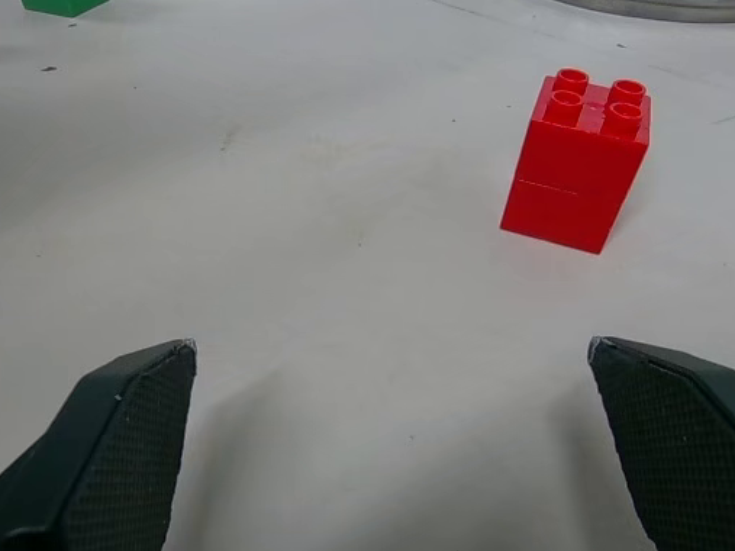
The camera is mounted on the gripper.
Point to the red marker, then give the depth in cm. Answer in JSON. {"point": null, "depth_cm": null}
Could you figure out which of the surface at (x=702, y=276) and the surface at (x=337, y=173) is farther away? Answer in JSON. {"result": "surface at (x=337, y=173)"}
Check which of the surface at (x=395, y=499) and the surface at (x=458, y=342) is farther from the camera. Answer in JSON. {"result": "surface at (x=458, y=342)"}
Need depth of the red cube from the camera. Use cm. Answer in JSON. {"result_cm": 15.3}
